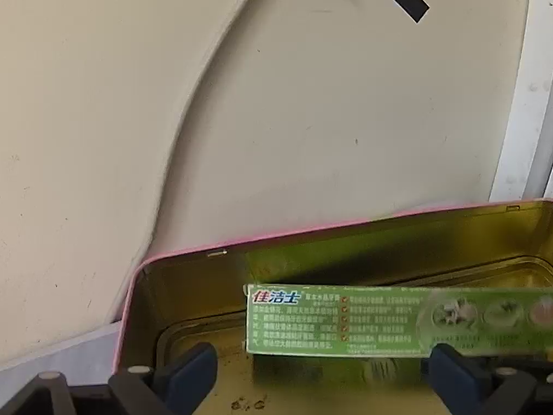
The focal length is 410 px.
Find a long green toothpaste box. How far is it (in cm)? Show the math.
Pixel: (294, 321)
Edges: (406, 357), (407, 287)
Apparent size = √((407 − 406)² + (357 − 287)²) = 70 px
Physical size ≈ 4.0 cm
Distance = focal length × physical size ÷ apparent size = 410 × 4.0 ÷ 70 = 23.4 cm
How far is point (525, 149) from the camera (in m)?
0.39
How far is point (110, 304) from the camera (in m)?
0.26
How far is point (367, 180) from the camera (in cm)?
33.3
